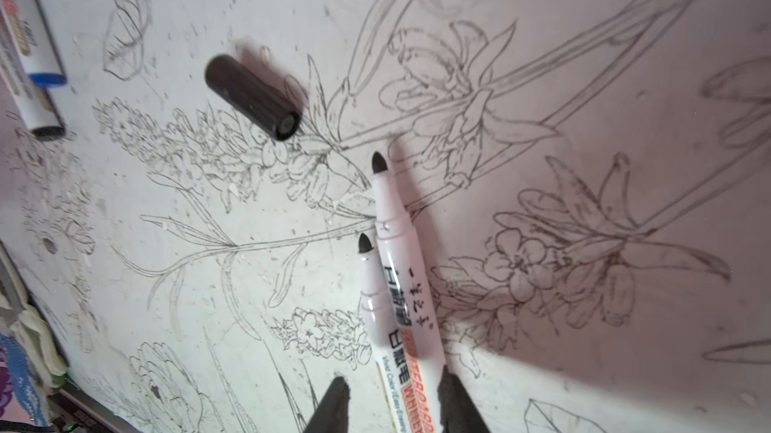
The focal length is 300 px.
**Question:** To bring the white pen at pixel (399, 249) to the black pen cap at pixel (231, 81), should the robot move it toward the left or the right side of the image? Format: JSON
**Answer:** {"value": "left"}

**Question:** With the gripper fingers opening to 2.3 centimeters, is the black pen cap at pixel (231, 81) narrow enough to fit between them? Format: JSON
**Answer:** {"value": true}

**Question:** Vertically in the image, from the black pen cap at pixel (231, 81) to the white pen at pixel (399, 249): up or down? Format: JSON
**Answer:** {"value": "down"}

